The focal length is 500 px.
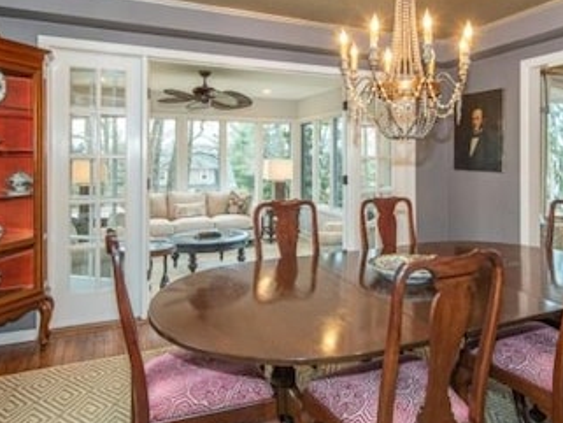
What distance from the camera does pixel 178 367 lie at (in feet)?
6.45

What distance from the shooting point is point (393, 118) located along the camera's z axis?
2326mm

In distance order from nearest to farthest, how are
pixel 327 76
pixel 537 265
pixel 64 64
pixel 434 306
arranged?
1. pixel 434 306
2. pixel 537 265
3. pixel 64 64
4. pixel 327 76

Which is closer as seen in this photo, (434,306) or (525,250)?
(434,306)

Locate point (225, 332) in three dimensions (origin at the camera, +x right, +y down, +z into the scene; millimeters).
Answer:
(-168, 373, 1661)

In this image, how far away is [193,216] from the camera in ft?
23.7

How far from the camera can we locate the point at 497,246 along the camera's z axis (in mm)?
2877

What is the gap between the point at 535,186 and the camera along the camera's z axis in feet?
13.0

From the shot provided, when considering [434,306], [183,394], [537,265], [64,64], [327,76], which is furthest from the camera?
[327,76]

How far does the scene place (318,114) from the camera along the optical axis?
7497 mm

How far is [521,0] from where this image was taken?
328 centimetres

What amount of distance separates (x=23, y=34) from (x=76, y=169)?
0.98m

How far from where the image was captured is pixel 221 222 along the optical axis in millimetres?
7100

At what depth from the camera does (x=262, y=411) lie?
1810mm

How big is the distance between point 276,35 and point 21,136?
6.32ft

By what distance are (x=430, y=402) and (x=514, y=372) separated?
63 centimetres

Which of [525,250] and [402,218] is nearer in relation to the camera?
[525,250]

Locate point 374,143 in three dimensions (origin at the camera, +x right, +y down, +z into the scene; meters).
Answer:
(0.91, -0.67, 4.70)

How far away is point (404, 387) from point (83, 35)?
3.16 m

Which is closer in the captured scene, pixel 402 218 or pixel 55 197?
pixel 55 197

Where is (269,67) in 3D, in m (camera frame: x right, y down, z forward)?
(-0.09, -1.23, 4.12)

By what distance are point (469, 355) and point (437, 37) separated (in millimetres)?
3229

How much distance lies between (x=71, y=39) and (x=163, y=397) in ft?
8.97
